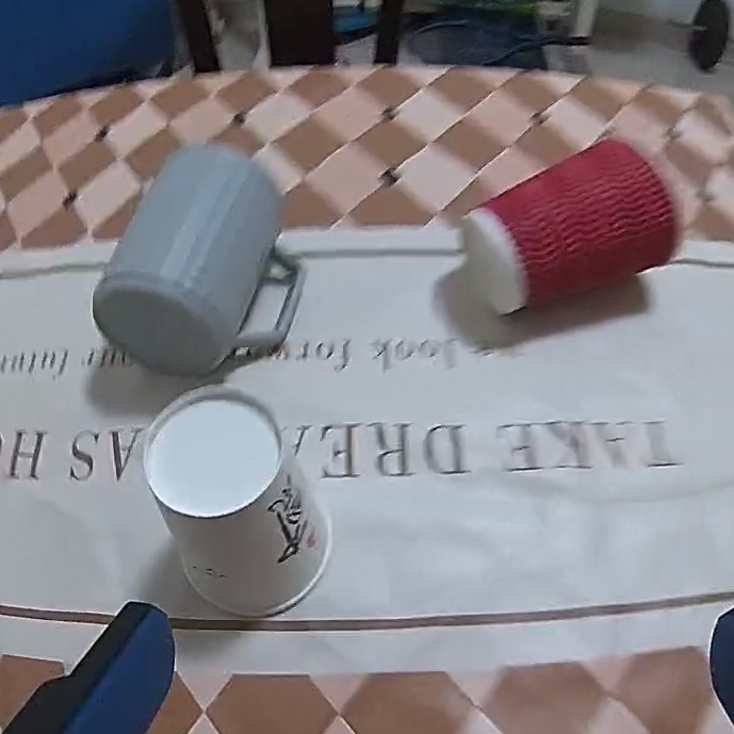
<question>From the camera's view, can you rule out the white paper cup near (240, 516) being to the right of the red ribbed cup near (572, 228)?</question>
<answer>Yes.</answer>
<question>Moving your eyes upward from the bottom of the picture, which do you hit first: the grey mug or the white paper cup near (240, 516)?</question>
<answer>The white paper cup.</answer>
<question>If a tool sweeps the grey mug leftward in the camera image, does the grey mug get closer to the red ribbed cup near (572, 228)?</question>
<answer>No.</answer>
<question>If this photo were rotated 180 degrees, would the grey mug end up right of centre?</question>
<answer>Yes.</answer>
<question>If the photo is revealed on screen with an upward wipe, which of the white paper cup near (240, 516) or the red ribbed cup near (572, 228) shows up first?</question>
<answer>The white paper cup.</answer>
